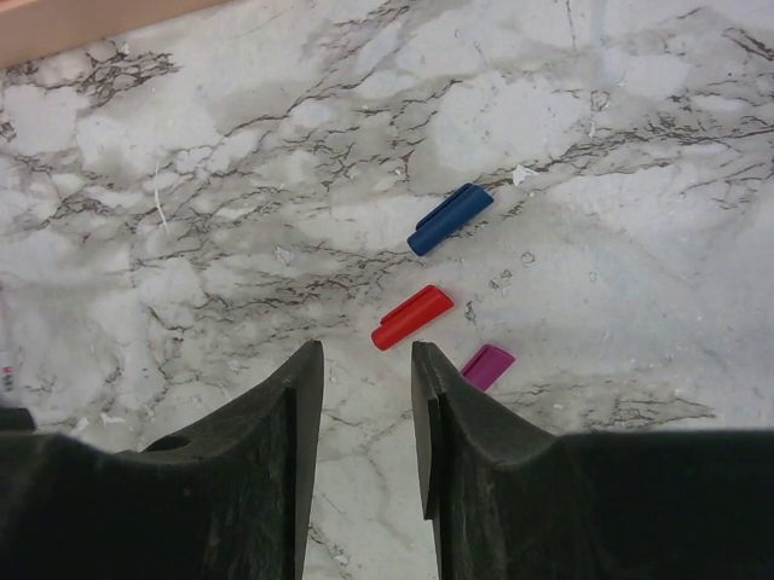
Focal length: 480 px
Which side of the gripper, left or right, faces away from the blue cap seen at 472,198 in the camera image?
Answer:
left
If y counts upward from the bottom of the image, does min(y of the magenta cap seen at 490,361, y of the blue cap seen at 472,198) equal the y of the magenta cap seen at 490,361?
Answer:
yes
